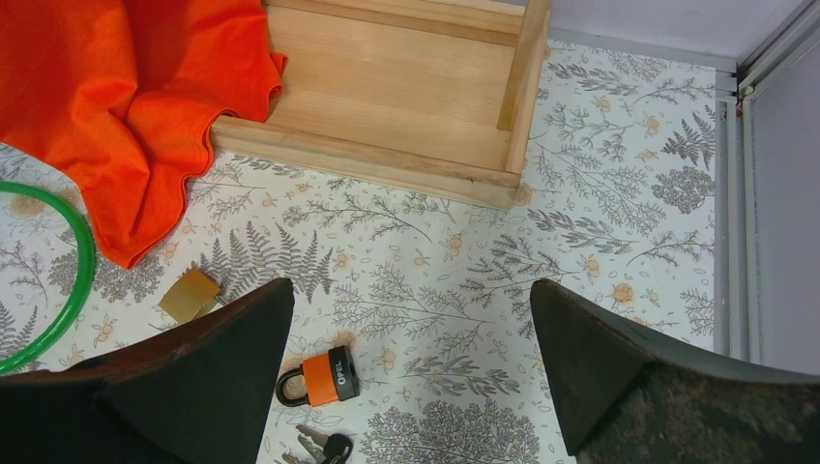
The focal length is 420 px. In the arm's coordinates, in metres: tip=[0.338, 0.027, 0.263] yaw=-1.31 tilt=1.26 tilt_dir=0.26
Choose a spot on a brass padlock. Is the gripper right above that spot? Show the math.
Brass padlock: pixel (189, 302)
Spot straight below the gripper: (422, 361)
Error right in the picture ≈ -0.220 m
Error up in the picture ≈ 0.053 m
Picture right, in the arm's axes = (cos(yaw), sin(yaw)) = (cos(-1.31), sin(-1.31)) = (0.258, -0.966)
Picture up, in the arm's axes = (-sin(yaw), cos(yaw)) = (0.966, 0.258)
Move = error right * picture right + error up * picture up = -0.220 * (0.258, -0.966) + 0.053 * (0.966, 0.258) = (-0.006, 0.226) m
Goal = tip + move = (0.338, 0.027) + (-0.006, 0.226) = (0.332, 0.253) m
Length of the move = sqrt((-0.006)^2 + 0.226^2) = 0.226 m
Lined up (within 0.02 m)? 0.226 >= 0.02, so no
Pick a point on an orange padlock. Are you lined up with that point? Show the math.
Orange padlock: pixel (329, 372)
Spot straight below the gripper: (422, 361)
Error right in the picture ≈ -0.080 m
Error up in the picture ≈ -0.011 m
Picture right, in the arm's axes = (cos(yaw), sin(yaw)) = (cos(-1.31), sin(-1.31)) = (0.258, -0.966)
Picture up, in the arm's axes = (-sin(yaw), cos(yaw)) = (0.966, 0.258)
Move = error right * picture right + error up * picture up = -0.080 * (0.258, -0.966) + (-0.011) * (0.966, 0.258) = (-0.031, 0.074) m
Goal = tip + move = (0.338, 0.027) + (-0.031, 0.074) = (0.307, 0.101) m
Length of the move = sqrt((-0.031)^2 + 0.074^2) = 0.080 m
Lined up (within 0.02 m)? 0.080 >= 0.02, so no
